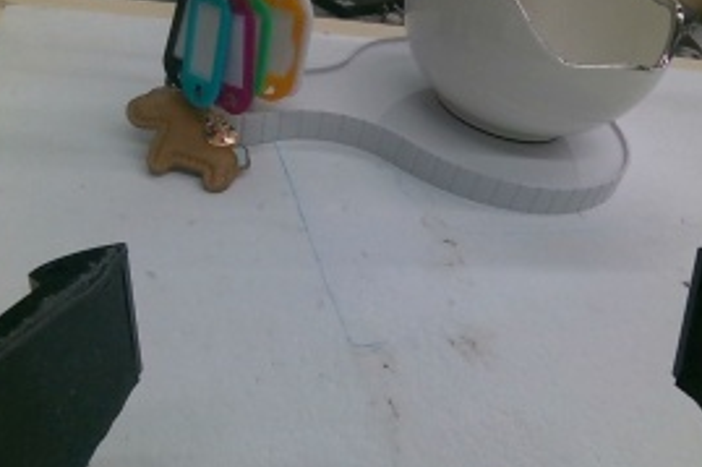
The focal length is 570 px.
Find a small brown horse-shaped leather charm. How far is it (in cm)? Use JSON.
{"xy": [189, 142], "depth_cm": 23.9}
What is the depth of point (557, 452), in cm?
17.6
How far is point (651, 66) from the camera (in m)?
0.255
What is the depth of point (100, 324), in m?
0.076
